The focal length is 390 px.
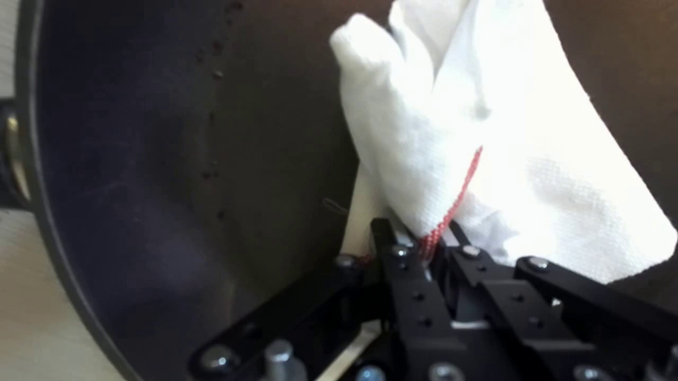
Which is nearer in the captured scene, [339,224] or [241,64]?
[241,64]

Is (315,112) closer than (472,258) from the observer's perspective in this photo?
No

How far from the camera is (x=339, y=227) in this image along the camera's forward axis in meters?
0.184

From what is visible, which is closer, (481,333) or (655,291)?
(481,333)

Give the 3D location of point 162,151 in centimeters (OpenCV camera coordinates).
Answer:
(-7.2, -1.6, 15.7)

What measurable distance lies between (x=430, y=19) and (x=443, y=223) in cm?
7.8

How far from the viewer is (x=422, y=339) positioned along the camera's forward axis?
0.266ft

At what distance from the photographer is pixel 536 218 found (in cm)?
15.2

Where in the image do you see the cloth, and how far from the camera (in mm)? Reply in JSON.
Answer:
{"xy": [529, 121], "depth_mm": 149}

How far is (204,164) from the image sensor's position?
17.4 centimetres

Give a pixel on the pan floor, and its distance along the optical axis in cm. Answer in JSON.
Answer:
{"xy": [159, 159], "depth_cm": 15.7}

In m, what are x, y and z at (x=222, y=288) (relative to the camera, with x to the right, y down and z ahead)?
(-0.056, 0.046, 0.183)

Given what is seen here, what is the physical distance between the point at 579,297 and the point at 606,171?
62mm

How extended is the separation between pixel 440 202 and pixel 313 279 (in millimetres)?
56

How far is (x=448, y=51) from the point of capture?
14.5cm

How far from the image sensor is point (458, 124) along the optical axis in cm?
13.9

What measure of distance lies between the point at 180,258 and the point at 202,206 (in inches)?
0.97

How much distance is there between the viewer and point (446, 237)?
143mm

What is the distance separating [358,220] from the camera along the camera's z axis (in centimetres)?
17.0
